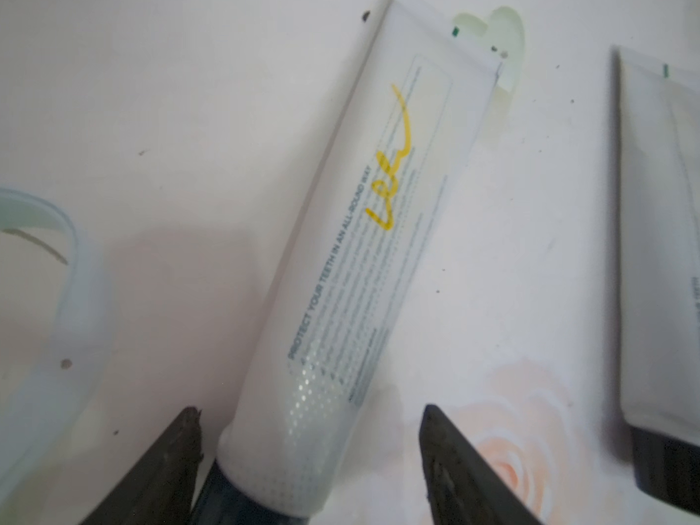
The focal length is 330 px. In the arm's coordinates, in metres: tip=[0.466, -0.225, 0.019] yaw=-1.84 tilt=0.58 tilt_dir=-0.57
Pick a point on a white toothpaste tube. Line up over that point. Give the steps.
White toothpaste tube: pixel (368, 218)
Where the gripper would land: (318, 429)
Offset right in the picture ≈ 0.015 m
Offset up in the picture ≈ 0.057 m
Picture right, in the arm's axes = (cos(yaw), sin(yaw)) = (cos(-1.84), sin(-1.84)) = (-0.266, -0.964)
Picture up, in the arm's axes = (-sin(yaw), cos(yaw)) = (0.964, -0.266)
Move = offset right * picture right + offset up * picture up = 0.015 * (-0.266, -0.964) + 0.057 * (0.964, -0.266) = (0.051, -0.030) m
Goal = tip + move = (0.466, -0.225) + (0.051, -0.030) = (0.517, -0.255) m
Length of the move = sqrt(0.051^2 + (-0.030)^2) = 0.059 m
Lined up already (within 0.02 m)? 0.059 >= 0.02, so no
